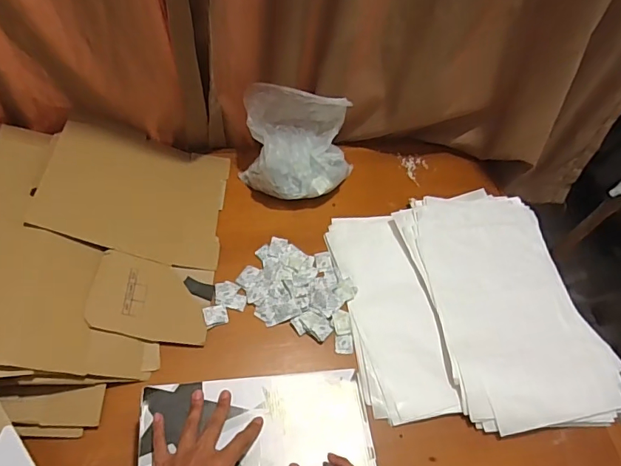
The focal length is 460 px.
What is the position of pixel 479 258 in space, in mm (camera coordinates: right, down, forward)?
(298, 45, 841)

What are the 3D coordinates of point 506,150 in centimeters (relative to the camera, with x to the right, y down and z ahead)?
(38.6, -16.4, 94.5)

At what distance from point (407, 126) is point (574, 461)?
2.121 feet

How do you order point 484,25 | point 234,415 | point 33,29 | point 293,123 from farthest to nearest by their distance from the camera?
point 293,123, point 484,25, point 33,29, point 234,415

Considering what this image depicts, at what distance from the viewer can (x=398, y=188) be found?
964 millimetres

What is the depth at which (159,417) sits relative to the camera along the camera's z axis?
21.75 inches

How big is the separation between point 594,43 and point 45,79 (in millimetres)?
947

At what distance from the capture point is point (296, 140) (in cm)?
88.0

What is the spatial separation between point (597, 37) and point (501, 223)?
13.62 inches

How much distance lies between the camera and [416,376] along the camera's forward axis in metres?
0.73

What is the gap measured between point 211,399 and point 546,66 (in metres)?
0.74

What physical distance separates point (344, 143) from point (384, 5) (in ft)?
0.99

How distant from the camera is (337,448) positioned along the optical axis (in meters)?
0.57

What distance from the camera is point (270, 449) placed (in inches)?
22.10

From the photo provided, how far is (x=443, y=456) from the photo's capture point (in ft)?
2.23

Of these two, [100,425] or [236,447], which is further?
[100,425]

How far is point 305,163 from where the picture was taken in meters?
0.87

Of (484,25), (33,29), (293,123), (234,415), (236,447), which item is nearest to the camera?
(236,447)

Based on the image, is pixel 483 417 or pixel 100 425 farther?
pixel 483 417

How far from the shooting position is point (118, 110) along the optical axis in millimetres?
829

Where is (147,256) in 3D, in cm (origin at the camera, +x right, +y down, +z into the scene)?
(-27.8, 4.0, 76.6)

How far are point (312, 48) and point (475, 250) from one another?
1.499ft

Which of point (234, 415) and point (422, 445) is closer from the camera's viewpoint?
point (234, 415)
